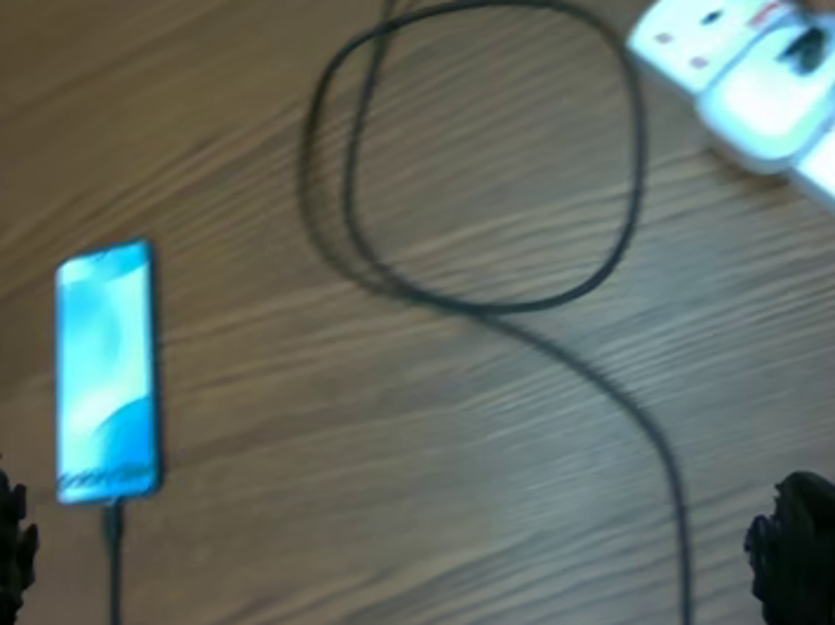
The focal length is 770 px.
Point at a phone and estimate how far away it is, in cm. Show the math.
Position in the image: (111, 468)
Endpoints: (110, 247), (110, 499)
Span in the image = 499 - 247 = 252 px
Actual span ≈ 15.8 cm
Depth = focal length · actual span / span in the image = 770 · 15.8 / 252 = 48.3 cm
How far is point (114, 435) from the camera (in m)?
0.469
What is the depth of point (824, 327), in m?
0.355
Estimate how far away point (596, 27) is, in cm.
42.9
